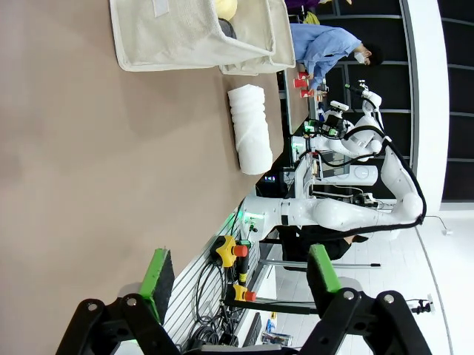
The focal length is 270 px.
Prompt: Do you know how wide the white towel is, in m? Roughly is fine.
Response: 0.08 m

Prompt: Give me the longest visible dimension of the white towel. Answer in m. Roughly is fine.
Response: 0.21 m

